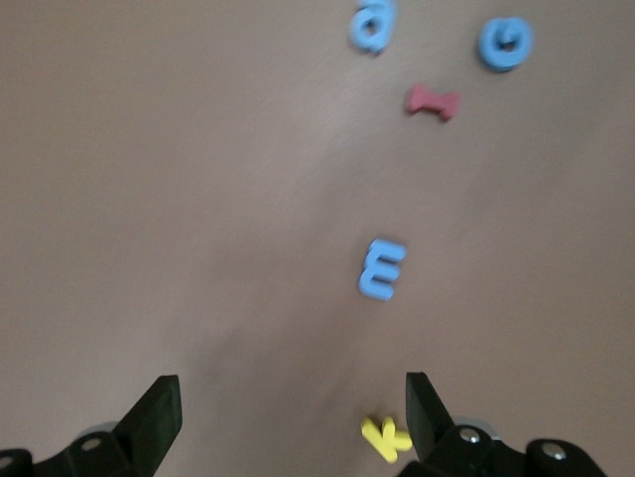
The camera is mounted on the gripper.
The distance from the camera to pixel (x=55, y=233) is 259 mm.
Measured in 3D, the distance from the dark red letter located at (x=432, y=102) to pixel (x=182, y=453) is 299 mm.
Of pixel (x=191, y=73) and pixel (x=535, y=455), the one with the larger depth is pixel (x=191, y=73).
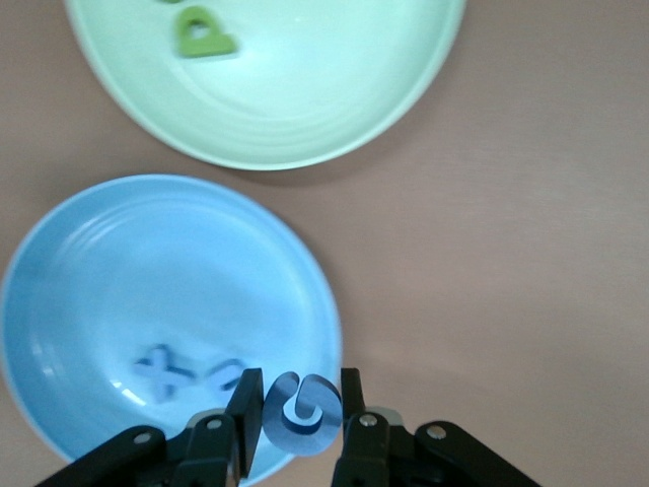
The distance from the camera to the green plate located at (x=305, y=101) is 227 mm.
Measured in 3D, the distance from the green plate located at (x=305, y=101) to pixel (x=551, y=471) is 291 mm.
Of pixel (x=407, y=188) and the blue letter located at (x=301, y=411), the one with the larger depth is pixel (x=407, y=188).
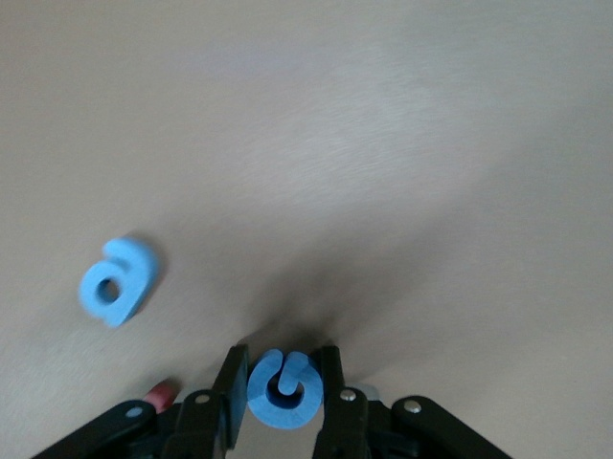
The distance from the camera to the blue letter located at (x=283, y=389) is 144 mm.
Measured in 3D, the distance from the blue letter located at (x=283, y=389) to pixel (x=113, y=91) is 137 mm.
